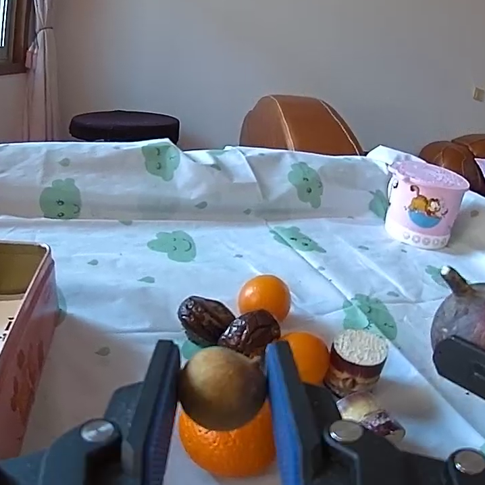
Keeping the pink cartoon cup where it is, which way must the small brown round fruit at (x=220, y=385) be moved to reach it, right or left? Return JSON. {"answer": "right"}
In this wrist-camera image, is the small brown round fruit at (x=220, y=385) farther from the camera than the pink cartoon cup or closer to it? Return JSON. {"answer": "closer"}
Which direction on screen, down or up, brings the small brown round fruit at (x=220, y=385) to the pink cartoon cup? Return JSON. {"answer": "up"}
Is the small brown round fruit at (x=220, y=385) narrow enough to fit between fingers with a 4 cm opening? Return JSON. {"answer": true}
